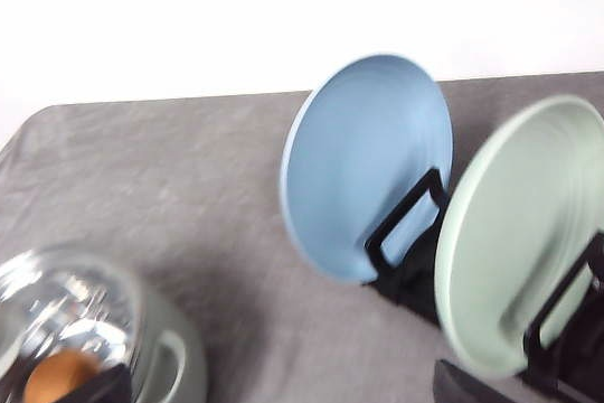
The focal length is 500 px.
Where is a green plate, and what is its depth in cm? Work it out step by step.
Pixel: (532, 197)
Edge pixels: (451, 342), (592, 107)
Size in pixels = sqrt((592 - 451)^2 + (342 - 107)^2) = 274 px
True size ≈ 19.1 cm
Depth = focal length * true size / size in pixels = 500 * 19.1 / 274 = 34.9 cm
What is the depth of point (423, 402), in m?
0.434
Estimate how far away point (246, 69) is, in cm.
75.3
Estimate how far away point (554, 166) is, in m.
0.382
